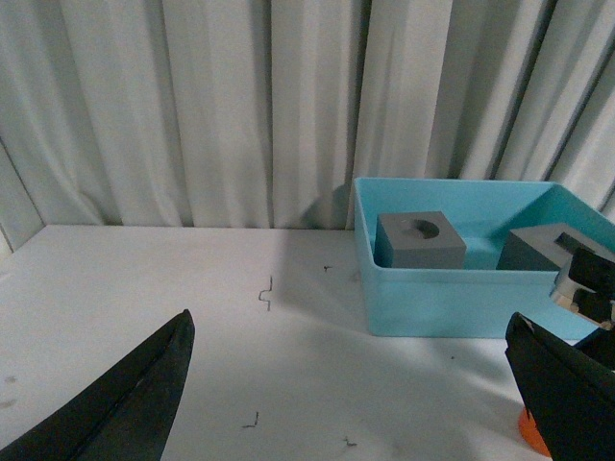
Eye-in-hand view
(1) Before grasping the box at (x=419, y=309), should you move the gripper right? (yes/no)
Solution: yes
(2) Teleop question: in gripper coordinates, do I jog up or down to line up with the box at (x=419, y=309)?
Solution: down
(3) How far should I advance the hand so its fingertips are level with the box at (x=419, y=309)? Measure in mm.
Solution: 241 mm
